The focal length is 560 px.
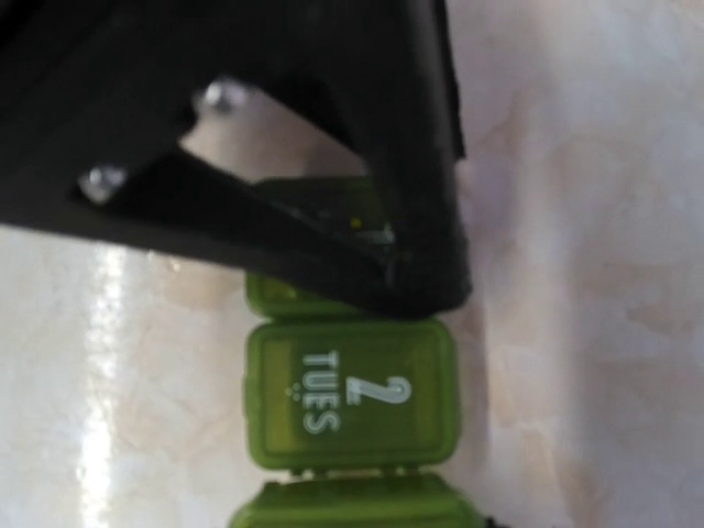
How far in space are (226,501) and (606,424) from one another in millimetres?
93

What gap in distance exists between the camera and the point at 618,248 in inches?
5.38

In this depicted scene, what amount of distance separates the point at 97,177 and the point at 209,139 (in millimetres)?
78

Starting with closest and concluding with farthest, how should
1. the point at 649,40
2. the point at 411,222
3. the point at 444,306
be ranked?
the point at 411,222
the point at 444,306
the point at 649,40

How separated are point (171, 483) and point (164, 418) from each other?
1.5 cm

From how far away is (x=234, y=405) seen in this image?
0.127 metres

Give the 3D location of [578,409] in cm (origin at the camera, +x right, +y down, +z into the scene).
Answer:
(5.6, 3.5, 12.8)

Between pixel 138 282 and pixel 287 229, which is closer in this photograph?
pixel 287 229

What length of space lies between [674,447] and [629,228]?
58mm

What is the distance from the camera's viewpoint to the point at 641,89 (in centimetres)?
14.7

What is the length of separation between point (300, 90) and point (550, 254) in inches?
2.86

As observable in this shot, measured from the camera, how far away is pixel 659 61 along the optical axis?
0.149 m

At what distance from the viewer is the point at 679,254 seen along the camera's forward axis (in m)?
0.137

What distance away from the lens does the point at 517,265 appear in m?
0.135

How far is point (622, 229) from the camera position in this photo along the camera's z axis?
138mm

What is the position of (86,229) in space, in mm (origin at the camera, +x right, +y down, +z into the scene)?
(-36, -5, 73)

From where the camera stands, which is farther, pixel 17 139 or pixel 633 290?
pixel 633 290

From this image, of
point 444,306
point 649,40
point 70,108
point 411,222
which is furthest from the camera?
point 649,40

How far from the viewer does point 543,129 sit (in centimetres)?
14.3

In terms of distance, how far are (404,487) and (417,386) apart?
0.020 m

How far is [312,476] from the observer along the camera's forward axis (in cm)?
10.5

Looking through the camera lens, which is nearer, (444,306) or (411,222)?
(411,222)

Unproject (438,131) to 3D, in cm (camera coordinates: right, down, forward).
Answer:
(1.1, -1.5, 6.3)
